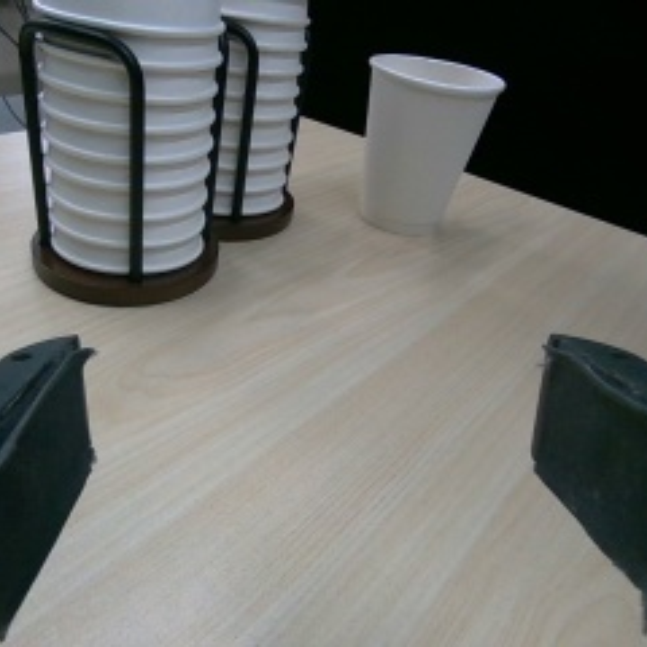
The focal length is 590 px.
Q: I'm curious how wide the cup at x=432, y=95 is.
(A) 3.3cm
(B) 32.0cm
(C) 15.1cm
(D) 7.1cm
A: D
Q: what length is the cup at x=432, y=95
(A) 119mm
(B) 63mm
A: A
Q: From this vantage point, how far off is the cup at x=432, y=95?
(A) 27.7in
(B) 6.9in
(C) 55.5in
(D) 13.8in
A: D
